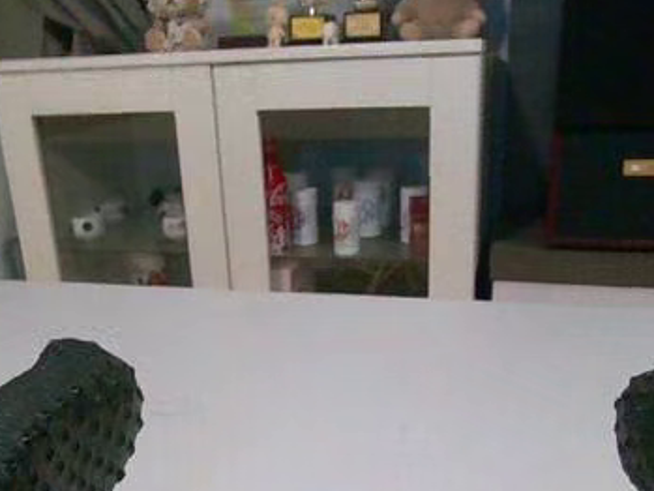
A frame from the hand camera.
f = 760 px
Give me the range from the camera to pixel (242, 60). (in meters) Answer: 1.014 m.
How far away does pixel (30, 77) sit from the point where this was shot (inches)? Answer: 42.7 in.
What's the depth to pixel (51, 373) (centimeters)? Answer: 8.6 cm.
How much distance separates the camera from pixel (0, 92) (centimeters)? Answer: 109.8 cm.
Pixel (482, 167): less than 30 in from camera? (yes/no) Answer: No.
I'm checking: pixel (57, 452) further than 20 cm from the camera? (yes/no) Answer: No.
